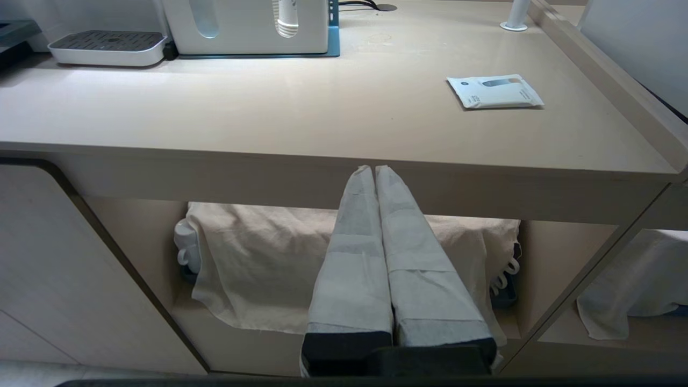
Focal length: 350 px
<question>Work out how far the point at (557, 107) is from the camera's viewpoint.</question>
<answer>approx. 51.9 cm</answer>
<question>How far back from the lens is the point at (553, 286)?</question>
<answer>approx. 66.6 cm</answer>
<question>So how far is the point at (667, 238) from the point at (455, 203)?</question>
<answer>approx. 52.2 cm</answer>
<question>how far the point at (649, 286) from the point at (557, 107)</question>
<answer>approx. 50.6 cm</answer>
